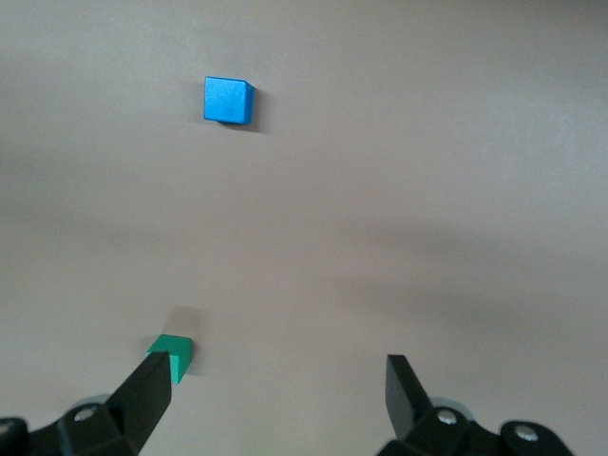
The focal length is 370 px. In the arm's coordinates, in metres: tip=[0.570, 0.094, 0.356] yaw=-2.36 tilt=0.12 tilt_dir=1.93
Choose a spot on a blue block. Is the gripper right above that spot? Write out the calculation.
Blue block: at (229, 97)
Spot straight below the gripper: (308, 215)
Error right in the image: about -0.090 m
Error up in the image: about 0.152 m
Image right, in the arm's axes = (cos(yaw), sin(yaw)) = (cos(-2.36), sin(-2.36)) = (-0.710, -0.704)
Image up, in the arm's axes = (-sin(yaw), cos(yaw)) = (0.704, -0.710)
Move = error right * image right + error up * image up = -0.090 * (-0.710, -0.704) + 0.152 * (0.704, -0.710) = (0.171, -0.045) m
Target = tip + move = (0.570, 0.094) + (0.171, -0.045) = (0.741, 0.049) m
Distance to move = sqrt(0.171^2 + (-0.045)^2) = 0.177 m
Lined up (within 0.02 m)? 0.177 >= 0.02, so no
